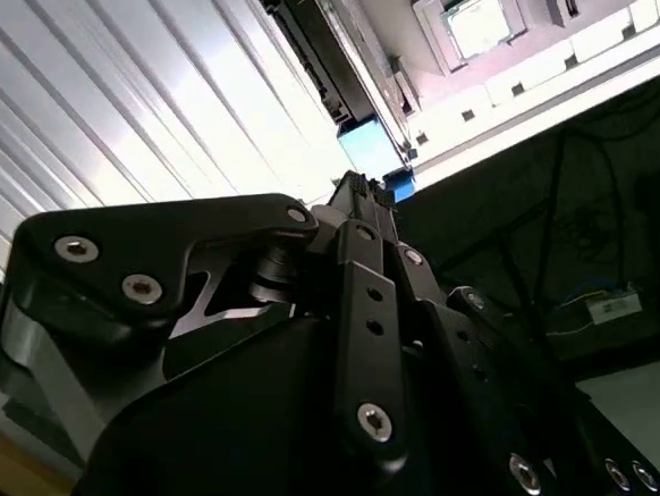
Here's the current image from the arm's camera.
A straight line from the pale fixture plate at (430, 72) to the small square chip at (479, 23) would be 4.5 cm long.
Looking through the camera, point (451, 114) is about 34.7 cm away.
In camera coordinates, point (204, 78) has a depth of 34.7 cm.
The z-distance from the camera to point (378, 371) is 7.4 cm.
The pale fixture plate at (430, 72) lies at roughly 32.2 cm from the camera.
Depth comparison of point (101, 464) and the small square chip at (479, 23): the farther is the small square chip at (479, 23).
